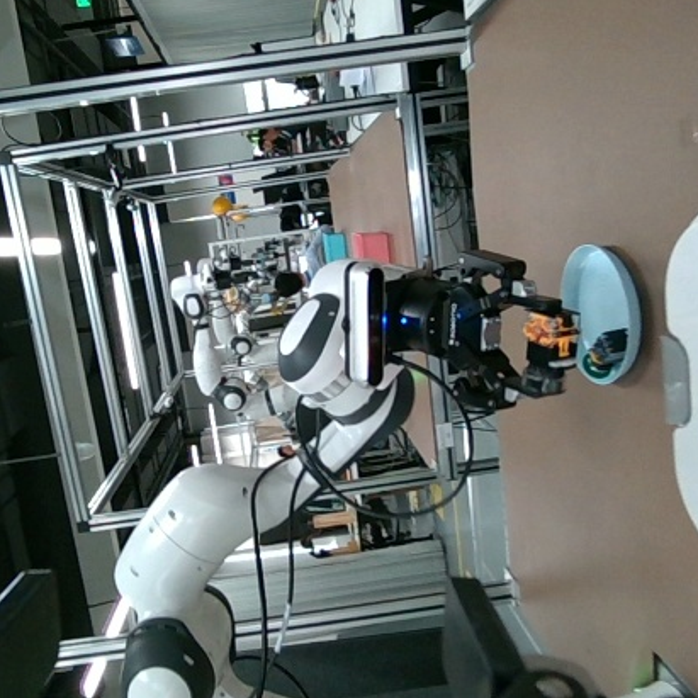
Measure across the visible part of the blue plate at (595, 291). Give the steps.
True size ≈ 17.7 cm
Edges: (589, 245), (619, 379)
Size in pixels = √((619 - 589)² + (379 - 245)²) = 137 px
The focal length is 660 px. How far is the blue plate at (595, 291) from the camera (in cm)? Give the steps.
Distance = focal length · true size / size in pixels = 660 · 17.7 / 137 = 85.3 cm
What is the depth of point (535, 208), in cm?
104.5
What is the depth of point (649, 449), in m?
0.795
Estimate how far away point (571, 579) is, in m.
1.099
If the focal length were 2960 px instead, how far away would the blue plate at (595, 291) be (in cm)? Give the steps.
Distance = focal length · true size / size in pixels = 2960 · 17.7 / 137 = 382.4 cm
